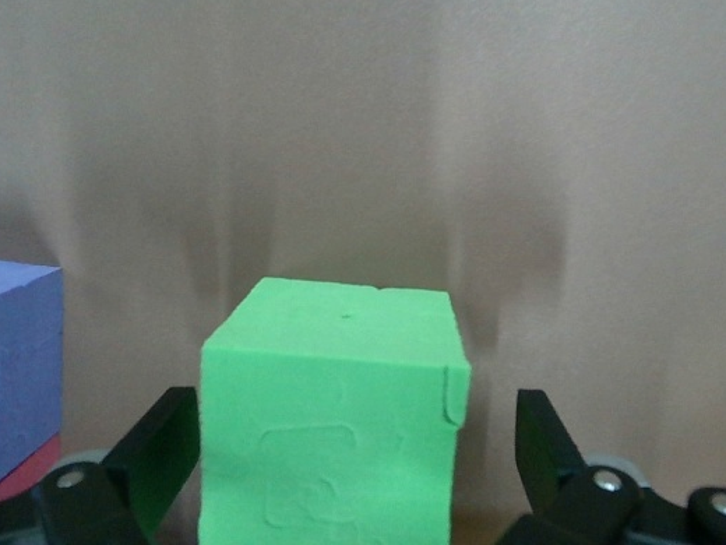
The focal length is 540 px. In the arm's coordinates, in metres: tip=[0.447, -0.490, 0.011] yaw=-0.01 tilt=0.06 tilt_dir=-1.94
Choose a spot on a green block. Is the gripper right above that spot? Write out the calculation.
Green block: pixel (330, 419)
Where the gripper would land: (357, 420)
Offset right in the picture ≈ -0.002 m
Offset up in the picture ≈ 0.023 m
Picture right, in the arm's axes = (cos(yaw), sin(yaw)) = (cos(-0.01), sin(-0.01)) = (1.000, -0.010)
Picture up, in the arm's axes = (-sin(yaw), cos(yaw)) = (0.010, 1.000)
Move = offset right * picture right + offset up * picture up = -0.002 * (1.000, -0.010) + 0.023 * (0.010, 1.000) = (-0.002, 0.023) m
New position = tip + move = (0.447, -0.490) + (-0.002, 0.023) = (0.445, -0.467) m
Length of the move = sqrt((-0.002)^2 + 0.023^2) = 0.023 m
Lined up (within 0.02 m)? 0.023 >= 0.02, so no
